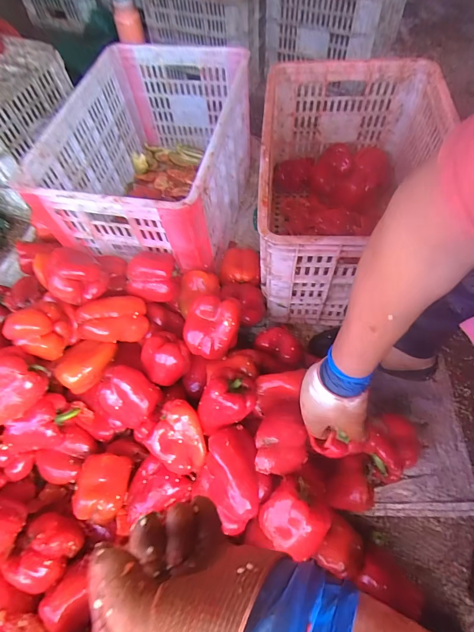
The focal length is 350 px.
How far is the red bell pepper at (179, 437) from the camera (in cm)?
55.7
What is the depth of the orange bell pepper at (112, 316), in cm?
63.8
